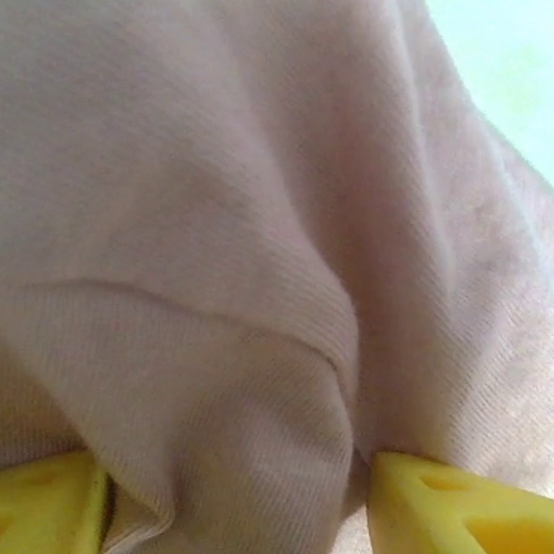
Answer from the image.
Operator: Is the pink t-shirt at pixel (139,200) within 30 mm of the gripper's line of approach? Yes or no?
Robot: no
